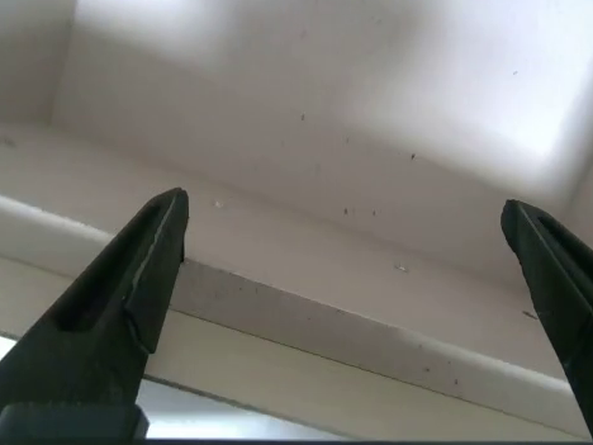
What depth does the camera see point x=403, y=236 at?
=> about 27.2 centimeters
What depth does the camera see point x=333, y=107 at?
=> about 25.4 centimeters
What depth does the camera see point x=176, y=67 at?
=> about 25.0 centimeters
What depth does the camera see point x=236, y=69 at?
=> about 25.0 centimeters
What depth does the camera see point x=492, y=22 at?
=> about 23.8 centimeters
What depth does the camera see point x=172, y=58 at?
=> about 24.9 centimeters
